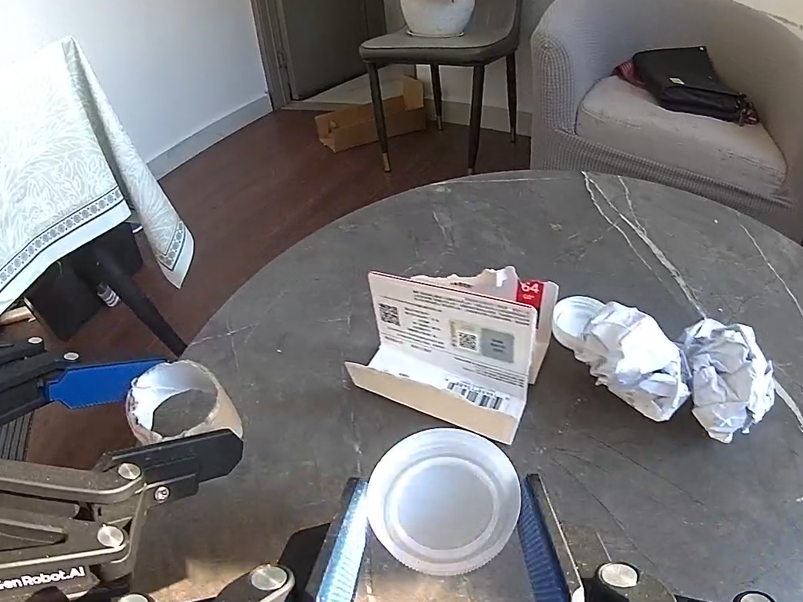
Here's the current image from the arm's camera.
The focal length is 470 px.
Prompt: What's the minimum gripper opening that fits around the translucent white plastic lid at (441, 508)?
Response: 3.9cm

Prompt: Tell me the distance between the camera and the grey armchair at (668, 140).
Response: 81.3cm

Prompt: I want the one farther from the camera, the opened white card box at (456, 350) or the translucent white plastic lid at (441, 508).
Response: The opened white card box

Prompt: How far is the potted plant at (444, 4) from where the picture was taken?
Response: 103.9cm

